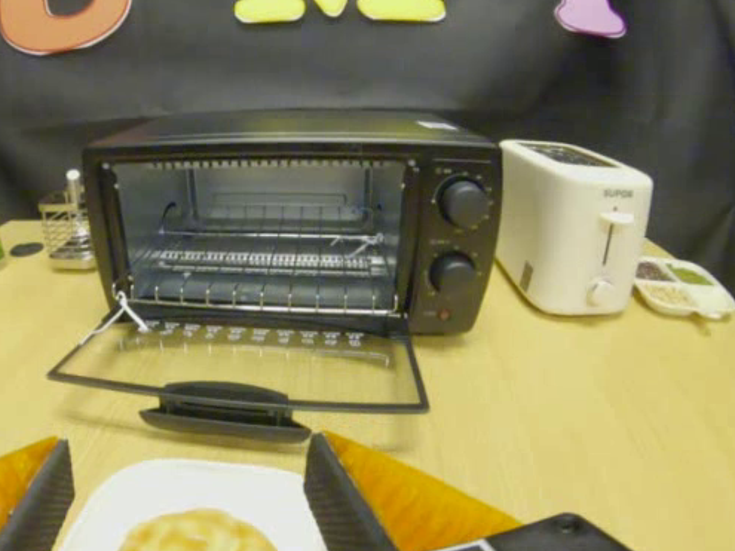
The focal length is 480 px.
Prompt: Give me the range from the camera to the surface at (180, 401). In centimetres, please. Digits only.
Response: 27.4

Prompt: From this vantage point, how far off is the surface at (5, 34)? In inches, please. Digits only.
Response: 22.0

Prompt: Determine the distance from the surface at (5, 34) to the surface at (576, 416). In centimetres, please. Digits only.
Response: 102.7

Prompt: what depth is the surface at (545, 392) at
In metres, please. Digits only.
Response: 0.375

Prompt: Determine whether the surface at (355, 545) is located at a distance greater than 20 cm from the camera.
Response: nope

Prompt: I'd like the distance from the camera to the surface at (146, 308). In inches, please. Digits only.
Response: 15.7

